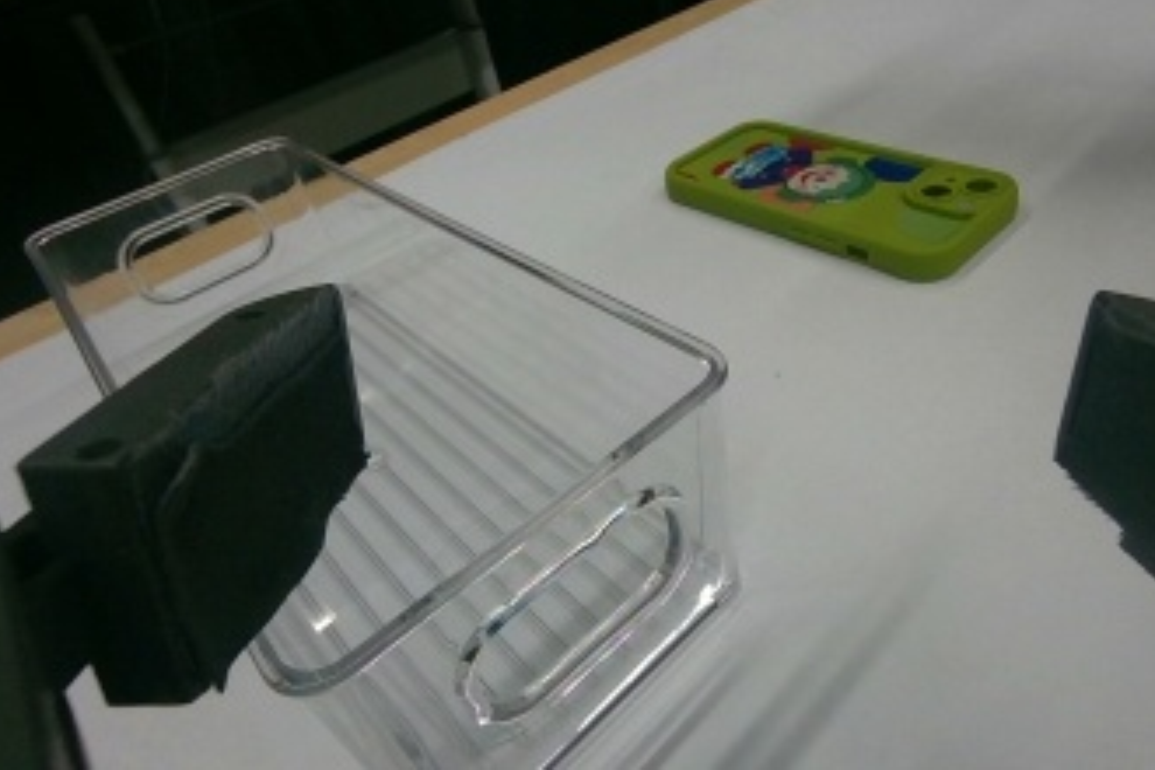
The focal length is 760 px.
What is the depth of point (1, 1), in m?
0.837
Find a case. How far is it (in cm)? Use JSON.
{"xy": [523, 568], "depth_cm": 13.1}
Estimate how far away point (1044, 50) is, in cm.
45.7
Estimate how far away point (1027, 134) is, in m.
0.374
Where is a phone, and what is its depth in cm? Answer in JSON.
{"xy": [894, 208], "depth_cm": 31.5}
